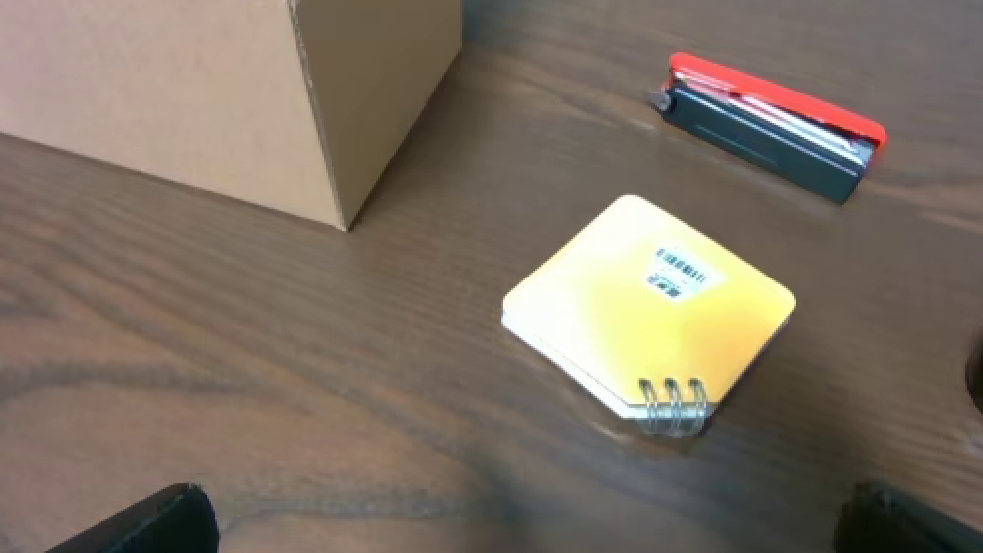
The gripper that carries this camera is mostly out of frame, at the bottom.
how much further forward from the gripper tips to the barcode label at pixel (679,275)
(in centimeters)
14.9 cm
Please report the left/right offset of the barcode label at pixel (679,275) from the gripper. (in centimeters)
5.9 cm right
